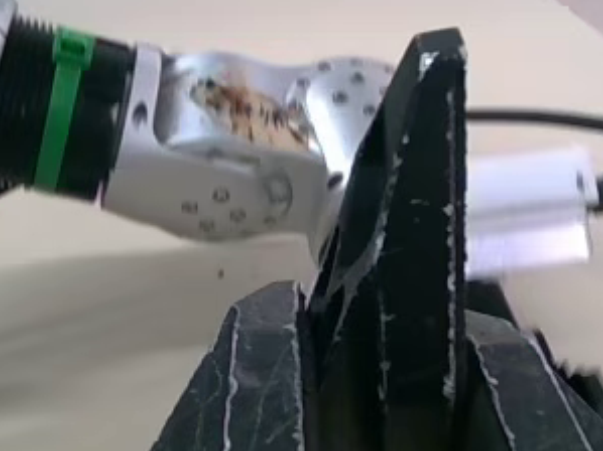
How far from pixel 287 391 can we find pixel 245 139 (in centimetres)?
19.2

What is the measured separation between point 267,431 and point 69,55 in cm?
20.3

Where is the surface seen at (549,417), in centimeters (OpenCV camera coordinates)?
(2.1, 1.7, 6.8)

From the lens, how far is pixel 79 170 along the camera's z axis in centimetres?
25.1

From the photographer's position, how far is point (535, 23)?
53.9 centimetres

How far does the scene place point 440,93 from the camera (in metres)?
0.071

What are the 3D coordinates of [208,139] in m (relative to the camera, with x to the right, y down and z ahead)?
(-0.029, -0.027, 0.251)

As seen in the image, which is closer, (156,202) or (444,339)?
(444,339)

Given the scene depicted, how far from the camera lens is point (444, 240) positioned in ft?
0.231

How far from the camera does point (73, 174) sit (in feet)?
0.826

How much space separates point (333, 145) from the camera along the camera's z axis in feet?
0.843

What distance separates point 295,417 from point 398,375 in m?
0.012

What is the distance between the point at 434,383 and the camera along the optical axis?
2.83 inches

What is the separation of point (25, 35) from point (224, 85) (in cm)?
6.4

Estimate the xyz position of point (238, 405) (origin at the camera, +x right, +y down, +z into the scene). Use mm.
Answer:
(-5, 15, 67)

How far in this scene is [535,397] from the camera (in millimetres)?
70

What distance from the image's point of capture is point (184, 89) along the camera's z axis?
0.260 meters

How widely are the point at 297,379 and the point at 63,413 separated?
0.711 ft

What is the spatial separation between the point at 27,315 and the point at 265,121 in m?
0.123
